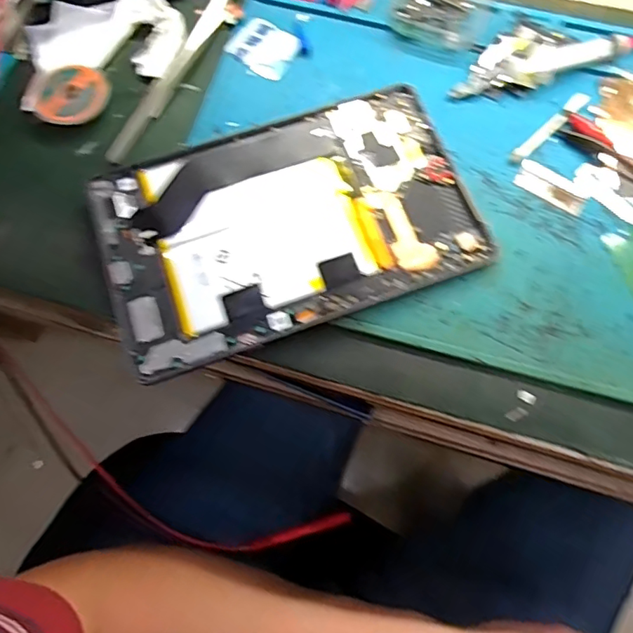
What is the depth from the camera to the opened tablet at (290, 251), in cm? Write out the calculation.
Edges: (108, 294), (456, 171)
Actual size across the line of sight ≈ 21.2 cm
Size in pixels = √((456 - 108)² + (294 - 171)²) = 369 px
Focal length ≈ 530 px
Distance from the camera = focal length · actual size / size in pixels = 530 · 21.2 / 369 = 30.4 cm
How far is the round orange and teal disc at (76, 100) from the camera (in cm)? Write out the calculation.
Edges: (35, 96), (109, 96)
Actual size across the line of sight ≈ 4.6 cm
Size in pixels = 109 - 35 = 74 px
Distance from the camera = focal length · actual size / size in pixels = 530 · 4.6 / 74 = 32.9 cm
